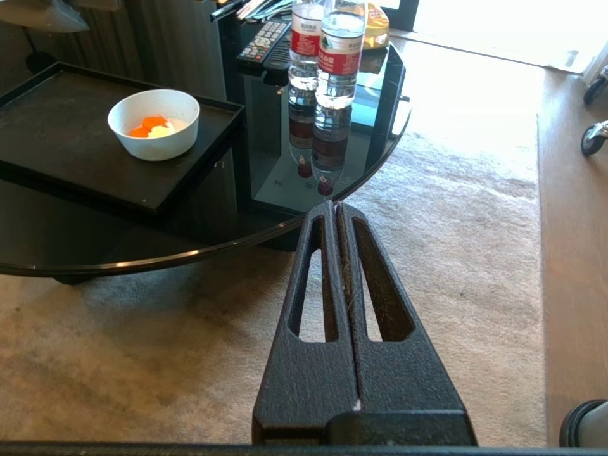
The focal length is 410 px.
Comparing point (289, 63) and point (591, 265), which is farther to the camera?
point (591, 265)

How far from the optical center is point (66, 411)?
749 millimetres

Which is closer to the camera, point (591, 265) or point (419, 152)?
point (591, 265)

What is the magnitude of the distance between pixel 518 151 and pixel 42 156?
1.356 metres

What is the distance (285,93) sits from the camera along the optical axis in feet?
2.307

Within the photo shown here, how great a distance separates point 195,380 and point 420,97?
1.282 metres

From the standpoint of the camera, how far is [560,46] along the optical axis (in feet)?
5.723

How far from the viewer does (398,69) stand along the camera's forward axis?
29.98 inches

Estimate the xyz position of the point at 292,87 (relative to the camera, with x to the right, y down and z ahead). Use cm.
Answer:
(-2.0, -24.4, 70.2)

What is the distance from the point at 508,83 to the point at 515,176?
59.4 cm

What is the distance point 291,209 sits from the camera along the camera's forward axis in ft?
1.686

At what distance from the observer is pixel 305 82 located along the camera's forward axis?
686 mm

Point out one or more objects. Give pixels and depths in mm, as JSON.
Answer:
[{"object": "dish", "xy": [153, 123], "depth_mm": 599}]

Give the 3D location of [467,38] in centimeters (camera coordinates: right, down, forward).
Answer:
(76.6, -88.5, 188.9)

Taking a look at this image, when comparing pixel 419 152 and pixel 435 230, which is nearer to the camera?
pixel 435 230

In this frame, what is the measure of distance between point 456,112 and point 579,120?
1.547 feet

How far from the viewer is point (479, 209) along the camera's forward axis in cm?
116.3

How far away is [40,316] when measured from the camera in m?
0.873
